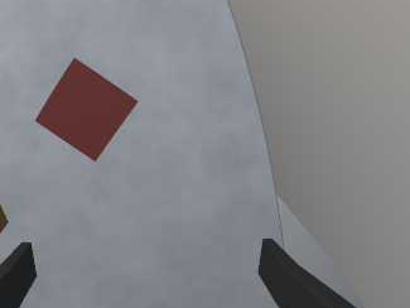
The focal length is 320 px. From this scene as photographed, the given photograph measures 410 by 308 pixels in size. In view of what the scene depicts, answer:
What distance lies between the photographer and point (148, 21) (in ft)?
0.94

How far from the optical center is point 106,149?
0.32 meters

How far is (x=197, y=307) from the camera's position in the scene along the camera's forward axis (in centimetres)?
40.2

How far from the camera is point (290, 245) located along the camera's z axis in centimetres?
119.6

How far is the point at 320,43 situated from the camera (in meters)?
0.32

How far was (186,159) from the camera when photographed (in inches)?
13.19

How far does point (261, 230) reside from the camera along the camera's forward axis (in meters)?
0.38

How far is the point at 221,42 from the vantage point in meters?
0.30
